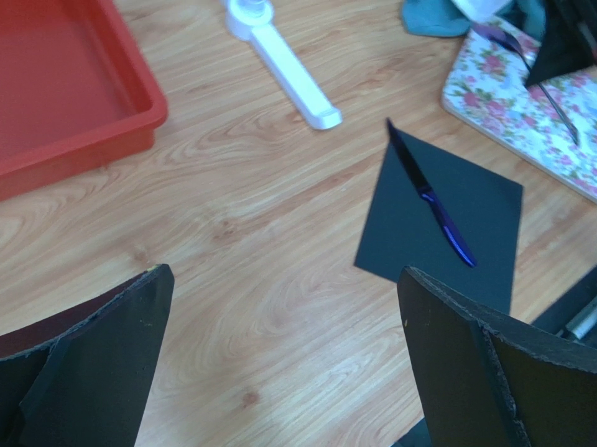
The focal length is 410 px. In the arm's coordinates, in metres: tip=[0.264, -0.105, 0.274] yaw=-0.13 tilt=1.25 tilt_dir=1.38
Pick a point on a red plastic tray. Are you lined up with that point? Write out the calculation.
Red plastic tray: at (25, 100)
Where the gripper would land if lowered straight down: (231, 343)
Gap right in the image ≈ -0.236 m
Gap up in the image ≈ 0.242 m
Image right, in the arm's axes = (cos(yaw), sin(yaw)) = (cos(-0.13), sin(-0.13)) = (0.992, -0.130)
Image up, in the arm's axes = (-sin(yaw), cos(yaw)) = (0.130, 0.992)
Move = gap right × image right + gap up × image up = -0.236 × (0.992, -0.130) + 0.242 × (0.130, 0.992) = (-0.203, 0.271) m
Goal = tip + move = (0.264, -0.105) + (-0.203, 0.271) = (0.061, 0.166) m
Distance to move = √((-0.203)² + 0.271²) = 0.339 m
Lined up (within 0.02 m)? 0.339 ≥ 0.02, so no
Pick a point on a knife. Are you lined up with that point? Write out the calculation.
Knife: at (418, 179)
Where the gripper would land if lowered straight down: (231, 343)
Gap right in the image ≈ 0.219 m
Gap up in the image ≈ 0.204 m
Image right, in the arm's axes = (cos(yaw), sin(yaw)) = (cos(-0.13), sin(-0.13)) = (0.992, -0.130)
Image up, in the arm's axes = (-sin(yaw), cos(yaw)) = (0.130, 0.992)
Move = gap right × image right + gap up × image up = 0.219 × (0.992, -0.130) + 0.204 × (0.130, 0.992) = (0.244, 0.174) m
Goal = tip + move = (0.264, -0.105) + (0.244, 0.174) = (0.508, 0.069) m
Distance to move = √(0.244² + 0.174²) = 0.300 m
Lined up (within 0.02 m)? 0.300 ≥ 0.02, so no
